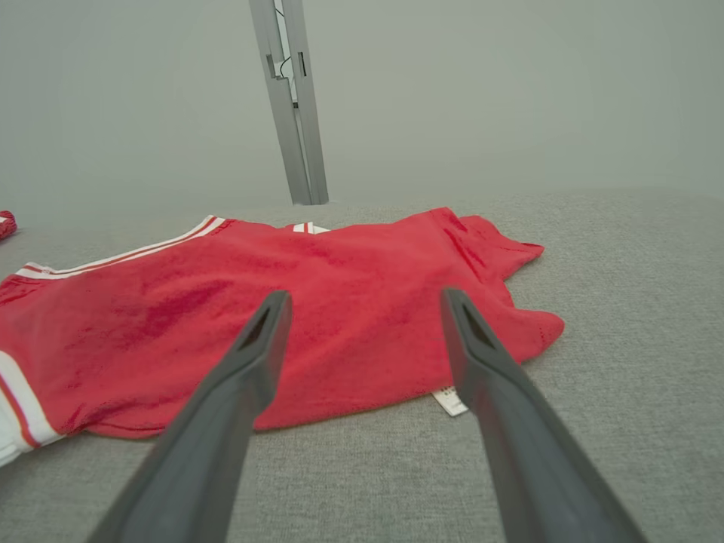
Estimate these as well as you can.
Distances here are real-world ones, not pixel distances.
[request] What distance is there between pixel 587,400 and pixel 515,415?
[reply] 15.9 centimeters
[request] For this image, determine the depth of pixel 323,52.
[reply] 59.1 centimeters
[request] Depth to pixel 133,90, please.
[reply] 63.8 centimeters
